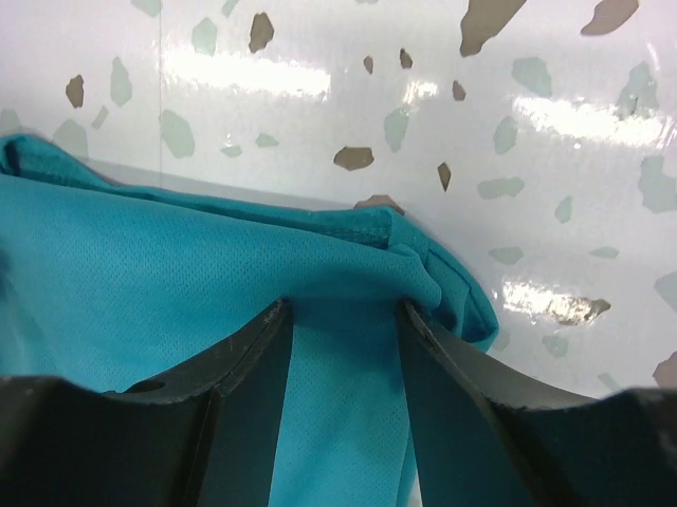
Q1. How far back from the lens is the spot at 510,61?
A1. That's 12.4 cm.

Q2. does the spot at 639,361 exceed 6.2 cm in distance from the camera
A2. yep

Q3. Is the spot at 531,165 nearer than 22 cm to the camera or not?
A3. yep

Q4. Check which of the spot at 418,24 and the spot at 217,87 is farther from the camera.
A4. The farther one is the spot at 217,87.

